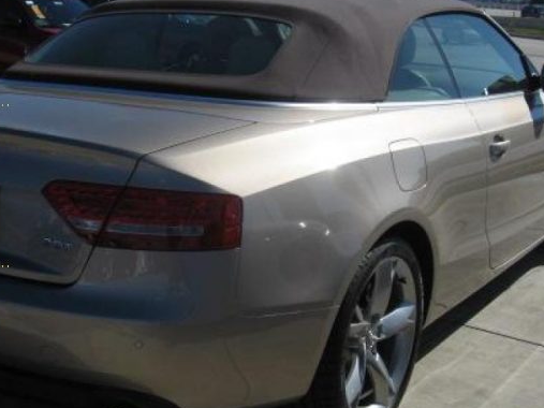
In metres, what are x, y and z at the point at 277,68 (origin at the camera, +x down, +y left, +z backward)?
(-0.50, -0.02, -3.23)

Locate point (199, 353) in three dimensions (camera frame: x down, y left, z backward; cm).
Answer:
(42, 21, -245)

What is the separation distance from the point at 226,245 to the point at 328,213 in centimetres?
43

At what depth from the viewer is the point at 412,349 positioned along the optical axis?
344cm

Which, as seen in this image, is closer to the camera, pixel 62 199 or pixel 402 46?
pixel 62 199

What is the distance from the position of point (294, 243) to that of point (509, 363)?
5.93 ft

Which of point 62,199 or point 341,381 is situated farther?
point 341,381

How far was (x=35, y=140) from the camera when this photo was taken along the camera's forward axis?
8.51 ft

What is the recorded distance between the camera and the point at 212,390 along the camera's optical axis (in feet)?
8.31

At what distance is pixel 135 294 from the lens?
2405 mm

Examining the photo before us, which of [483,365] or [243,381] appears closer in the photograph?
[243,381]

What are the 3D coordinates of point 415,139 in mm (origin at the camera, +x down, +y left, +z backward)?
(-243, -536, -3315)

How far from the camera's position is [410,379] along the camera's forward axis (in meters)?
3.60

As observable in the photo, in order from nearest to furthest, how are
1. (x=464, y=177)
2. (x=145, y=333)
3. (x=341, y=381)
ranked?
1. (x=145, y=333)
2. (x=341, y=381)
3. (x=464, y=177)

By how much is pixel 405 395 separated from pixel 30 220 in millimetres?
1824

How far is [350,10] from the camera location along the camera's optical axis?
356 cm

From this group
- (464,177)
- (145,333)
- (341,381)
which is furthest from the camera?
(464,177)

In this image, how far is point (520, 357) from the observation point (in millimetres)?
4091

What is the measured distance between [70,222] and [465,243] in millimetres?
1839

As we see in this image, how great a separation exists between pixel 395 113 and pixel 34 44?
10.9 metres

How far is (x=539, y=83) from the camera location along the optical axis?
4.62m

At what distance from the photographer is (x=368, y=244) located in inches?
114

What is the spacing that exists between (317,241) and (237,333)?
40cm
